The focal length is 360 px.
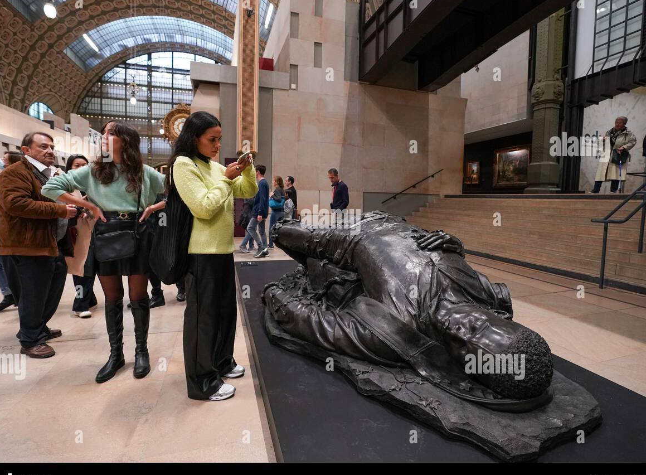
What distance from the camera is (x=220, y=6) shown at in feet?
80.5

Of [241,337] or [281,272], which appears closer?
[241,337]

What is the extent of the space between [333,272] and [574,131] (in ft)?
45.5

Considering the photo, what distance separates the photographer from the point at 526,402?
5.42 feet

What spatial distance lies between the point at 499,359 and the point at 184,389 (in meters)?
1.92

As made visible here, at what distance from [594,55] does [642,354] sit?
1306cm

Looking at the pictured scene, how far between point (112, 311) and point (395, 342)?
76.7 inches

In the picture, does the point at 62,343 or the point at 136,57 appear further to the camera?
the point at 136,57

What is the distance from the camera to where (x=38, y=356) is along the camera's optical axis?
2871 millimetres

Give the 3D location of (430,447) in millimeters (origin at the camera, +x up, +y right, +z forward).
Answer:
(-905, 462, 1542)

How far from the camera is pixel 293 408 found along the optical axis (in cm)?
184

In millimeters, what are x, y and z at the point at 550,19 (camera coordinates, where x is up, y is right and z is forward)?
(7530, 7862, 12610)

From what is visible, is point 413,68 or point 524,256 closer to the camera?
point 524,256

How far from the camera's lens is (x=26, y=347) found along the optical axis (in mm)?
2904

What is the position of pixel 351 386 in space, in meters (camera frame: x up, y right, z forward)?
(-0.85, 0.17, 2.07)

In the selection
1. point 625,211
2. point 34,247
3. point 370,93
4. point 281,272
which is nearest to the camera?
point 34,247

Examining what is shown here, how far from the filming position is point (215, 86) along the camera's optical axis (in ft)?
35.9

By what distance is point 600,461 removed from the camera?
1454 millimetres

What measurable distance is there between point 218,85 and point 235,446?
36.1ft

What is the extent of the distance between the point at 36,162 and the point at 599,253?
23.8 ft

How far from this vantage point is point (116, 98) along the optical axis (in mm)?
31760

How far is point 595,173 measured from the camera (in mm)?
12900

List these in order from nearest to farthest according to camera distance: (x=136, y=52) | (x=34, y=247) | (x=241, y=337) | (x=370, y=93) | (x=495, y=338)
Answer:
(x=495, y=338)
(x=34, y=247)
(x=241, y=337)
(x=370, y=93)
(x=136, y=52)
